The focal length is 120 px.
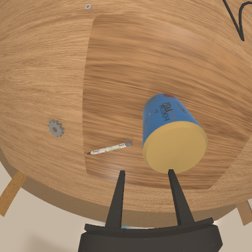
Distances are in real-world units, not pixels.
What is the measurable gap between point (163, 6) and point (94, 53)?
140 mm

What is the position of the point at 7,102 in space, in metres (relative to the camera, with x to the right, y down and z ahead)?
(-0.377, -0.072, 0.248)

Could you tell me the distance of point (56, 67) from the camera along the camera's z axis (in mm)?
190

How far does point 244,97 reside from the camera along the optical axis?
0.162 metres

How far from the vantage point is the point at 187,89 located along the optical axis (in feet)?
0.597

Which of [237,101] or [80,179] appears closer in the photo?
[237,101]

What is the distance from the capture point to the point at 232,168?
265mm

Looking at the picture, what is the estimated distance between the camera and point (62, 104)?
9.00 inches

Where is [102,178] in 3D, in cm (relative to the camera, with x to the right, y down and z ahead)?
(-7.3, 15.4, 33.3)

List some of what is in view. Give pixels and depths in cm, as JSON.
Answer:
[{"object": "pencil", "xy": [110, 147], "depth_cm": 25.6}, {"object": "gear", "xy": [58, 126], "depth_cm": 24.7}, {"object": "nut", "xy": [87, 6], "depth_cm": 12.6}, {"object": "can", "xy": [171, 135], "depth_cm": 10.5}]

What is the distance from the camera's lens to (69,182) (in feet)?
1.268

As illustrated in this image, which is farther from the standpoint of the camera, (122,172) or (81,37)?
(81,37)

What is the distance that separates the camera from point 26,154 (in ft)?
1.166

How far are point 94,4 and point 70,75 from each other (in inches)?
5.40

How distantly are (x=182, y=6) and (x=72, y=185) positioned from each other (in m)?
0.583

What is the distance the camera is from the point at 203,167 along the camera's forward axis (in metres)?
0.268

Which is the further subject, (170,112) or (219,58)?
(219,58)

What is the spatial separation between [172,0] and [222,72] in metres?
0.155
